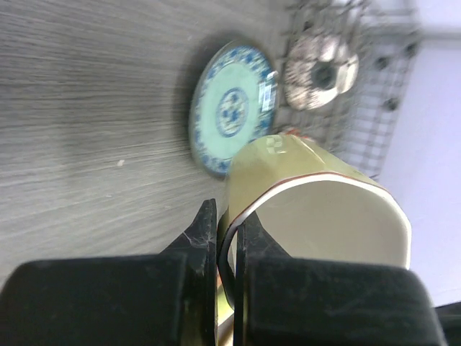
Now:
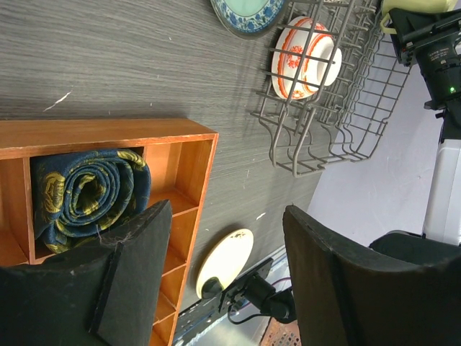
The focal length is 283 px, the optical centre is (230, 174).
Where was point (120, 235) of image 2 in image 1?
on the gripper
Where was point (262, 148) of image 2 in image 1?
hidden
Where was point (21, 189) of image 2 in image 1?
out of view
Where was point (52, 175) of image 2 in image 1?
out of view
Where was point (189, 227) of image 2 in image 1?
out of view
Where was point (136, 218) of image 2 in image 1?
on the gripper
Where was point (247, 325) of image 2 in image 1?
out of view
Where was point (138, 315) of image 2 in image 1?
on the gripper
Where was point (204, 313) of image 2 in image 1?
out of view
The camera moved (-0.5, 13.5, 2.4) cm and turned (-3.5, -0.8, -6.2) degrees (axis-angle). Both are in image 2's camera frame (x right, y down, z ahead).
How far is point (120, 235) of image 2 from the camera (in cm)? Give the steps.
Same point in image 1: it moves with the camera, so can't triangulate
Estimated depth ~ 9.6 cm
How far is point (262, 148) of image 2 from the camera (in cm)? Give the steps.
Same point in image 1: hidden, so can't triangulate
Estimated depth ~ 47.8 cm
